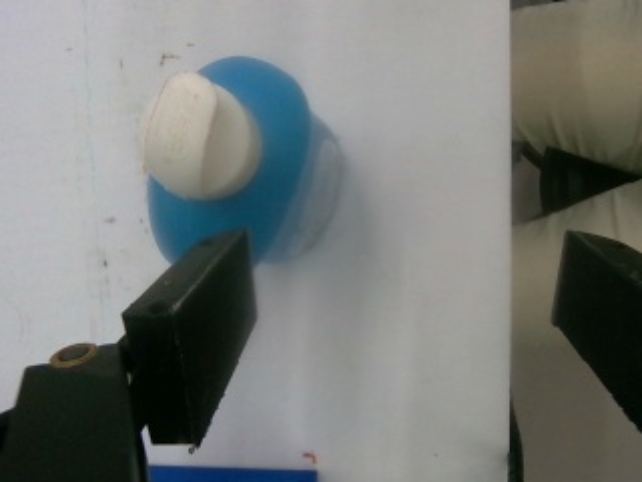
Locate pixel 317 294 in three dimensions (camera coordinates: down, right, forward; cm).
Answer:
(3.8, -0.1, 31.3)

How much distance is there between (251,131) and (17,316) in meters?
0.305

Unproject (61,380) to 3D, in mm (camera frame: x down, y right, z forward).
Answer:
(20, -37, 66)

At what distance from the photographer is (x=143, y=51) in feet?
1.046

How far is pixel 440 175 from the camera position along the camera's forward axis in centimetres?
29.9

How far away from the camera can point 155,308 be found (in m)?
0.074

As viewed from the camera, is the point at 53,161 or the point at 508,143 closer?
the point at 508,143

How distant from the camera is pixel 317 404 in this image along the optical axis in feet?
1.041

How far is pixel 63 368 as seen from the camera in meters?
0.069

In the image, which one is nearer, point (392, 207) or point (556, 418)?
point (392, 207)

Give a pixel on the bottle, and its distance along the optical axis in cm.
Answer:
(281, 171), 14.7 cm

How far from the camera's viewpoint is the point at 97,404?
0.198ft

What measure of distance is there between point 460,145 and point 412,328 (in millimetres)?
134

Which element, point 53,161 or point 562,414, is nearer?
point 53,161

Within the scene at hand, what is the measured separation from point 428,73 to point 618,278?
0.829ft

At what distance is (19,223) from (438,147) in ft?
1.016

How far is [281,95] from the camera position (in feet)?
0.482

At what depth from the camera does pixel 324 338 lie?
0.314 m
